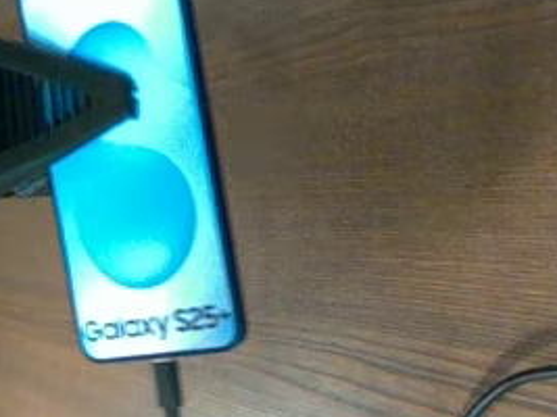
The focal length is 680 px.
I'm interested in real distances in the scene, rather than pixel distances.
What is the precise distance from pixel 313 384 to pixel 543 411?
0.119 m

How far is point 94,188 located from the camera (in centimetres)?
26.5

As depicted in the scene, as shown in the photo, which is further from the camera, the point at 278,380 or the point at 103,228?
the point at 278,380

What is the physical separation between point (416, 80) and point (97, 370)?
31.3cm

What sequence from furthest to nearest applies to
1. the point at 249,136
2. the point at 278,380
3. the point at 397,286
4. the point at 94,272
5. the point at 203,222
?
the point at 249,136 > the point at 278,380 > the point at 397,286 > the point at 94,272 > the point at 203,222

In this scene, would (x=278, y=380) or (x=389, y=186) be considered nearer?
(x=389, y=186)

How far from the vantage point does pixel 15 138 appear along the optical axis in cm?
26.6

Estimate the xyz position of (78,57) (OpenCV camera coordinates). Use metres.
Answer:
(-0.077, -0.058, 0.266)

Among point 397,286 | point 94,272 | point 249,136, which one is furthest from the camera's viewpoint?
point 249,136

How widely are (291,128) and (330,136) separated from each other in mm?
29

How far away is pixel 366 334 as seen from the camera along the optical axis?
0.312 metres

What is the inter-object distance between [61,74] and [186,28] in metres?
0.052

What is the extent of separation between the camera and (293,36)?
1.201 feet

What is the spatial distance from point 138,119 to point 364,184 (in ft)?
0.379

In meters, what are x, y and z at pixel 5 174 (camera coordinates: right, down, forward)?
(-0.106, -0.013, 0.265)

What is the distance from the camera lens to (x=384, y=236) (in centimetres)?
31.0

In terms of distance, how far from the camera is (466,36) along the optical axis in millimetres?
290

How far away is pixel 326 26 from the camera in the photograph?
0.349m

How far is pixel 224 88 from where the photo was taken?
0.405 metres

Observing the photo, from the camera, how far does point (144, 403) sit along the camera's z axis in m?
0.435

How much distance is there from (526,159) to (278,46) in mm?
161

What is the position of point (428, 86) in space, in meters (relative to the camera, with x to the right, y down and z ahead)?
(0.066, -0.054, 0.300)
